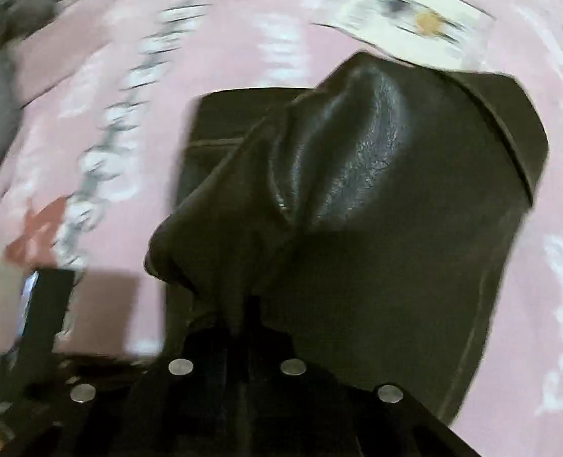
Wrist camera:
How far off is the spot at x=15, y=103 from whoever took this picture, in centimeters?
32.1 centimeters.
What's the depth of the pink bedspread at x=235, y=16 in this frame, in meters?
0.341 meters.
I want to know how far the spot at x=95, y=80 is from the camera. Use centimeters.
36.2 centimeters.
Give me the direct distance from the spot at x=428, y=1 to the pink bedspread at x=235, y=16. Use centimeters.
26.3 centimeters.
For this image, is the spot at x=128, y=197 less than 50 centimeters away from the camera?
Yes.
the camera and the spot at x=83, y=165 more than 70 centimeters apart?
No.
